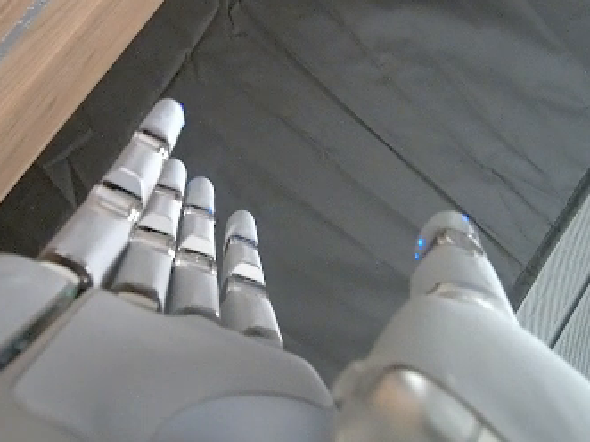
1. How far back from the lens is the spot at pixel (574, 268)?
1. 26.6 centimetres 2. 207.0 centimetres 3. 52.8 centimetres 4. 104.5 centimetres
4
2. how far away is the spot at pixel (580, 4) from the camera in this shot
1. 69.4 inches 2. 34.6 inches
2
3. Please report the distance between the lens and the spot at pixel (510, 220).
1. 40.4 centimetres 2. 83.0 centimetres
2
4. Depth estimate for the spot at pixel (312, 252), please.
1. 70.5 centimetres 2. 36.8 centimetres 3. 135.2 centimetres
1
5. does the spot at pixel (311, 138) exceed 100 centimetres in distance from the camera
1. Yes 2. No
2
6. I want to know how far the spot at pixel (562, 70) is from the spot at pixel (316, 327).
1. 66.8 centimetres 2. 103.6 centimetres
1
